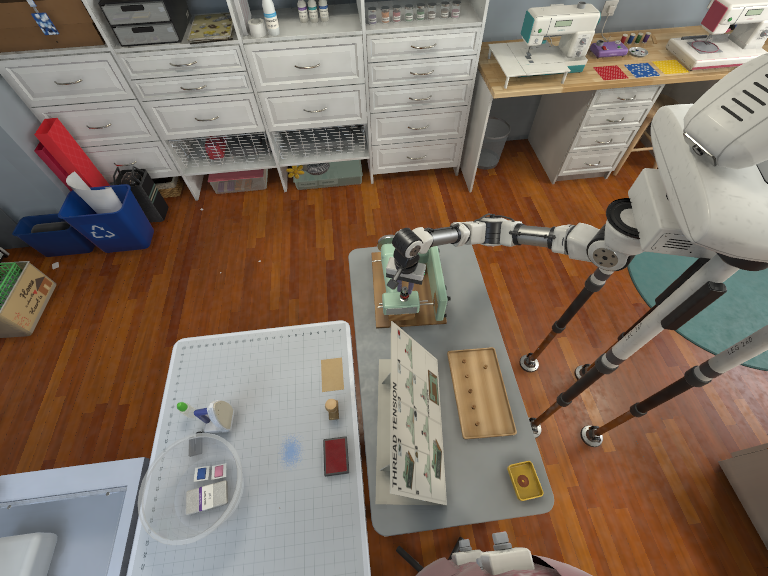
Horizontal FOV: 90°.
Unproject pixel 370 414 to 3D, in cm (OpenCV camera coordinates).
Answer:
(-4.1, 38.8, 117.2)

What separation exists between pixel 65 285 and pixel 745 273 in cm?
418.0

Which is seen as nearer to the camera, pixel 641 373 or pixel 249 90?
pixel 641 373

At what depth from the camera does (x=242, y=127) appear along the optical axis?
2.35 meters

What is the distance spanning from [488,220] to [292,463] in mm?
936

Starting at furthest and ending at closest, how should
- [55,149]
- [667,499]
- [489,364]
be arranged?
[55,149], [667,499], [489,364]

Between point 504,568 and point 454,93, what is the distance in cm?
241.5

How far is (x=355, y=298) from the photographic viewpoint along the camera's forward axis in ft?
4.62

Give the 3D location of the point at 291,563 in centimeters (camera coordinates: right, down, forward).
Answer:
(-23.4, 69.7, 96.7)

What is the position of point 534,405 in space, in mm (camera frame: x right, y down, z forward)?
(753, 588, 1913)

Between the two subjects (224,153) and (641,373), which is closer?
(641,373)

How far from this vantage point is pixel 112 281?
2384mm

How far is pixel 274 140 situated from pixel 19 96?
1326 millimetres

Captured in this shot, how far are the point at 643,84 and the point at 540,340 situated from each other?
1579mm

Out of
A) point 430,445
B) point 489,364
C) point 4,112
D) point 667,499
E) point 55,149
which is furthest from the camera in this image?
point 55,149

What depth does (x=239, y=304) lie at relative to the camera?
7.461ft

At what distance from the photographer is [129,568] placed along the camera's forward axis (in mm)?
967

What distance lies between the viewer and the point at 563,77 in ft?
7.00

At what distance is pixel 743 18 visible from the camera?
82.14 inches

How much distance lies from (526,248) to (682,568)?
5.561ft

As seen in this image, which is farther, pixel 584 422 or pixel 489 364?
pixel 584 422

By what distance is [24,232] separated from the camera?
7.804 feet

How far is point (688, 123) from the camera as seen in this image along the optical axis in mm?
721
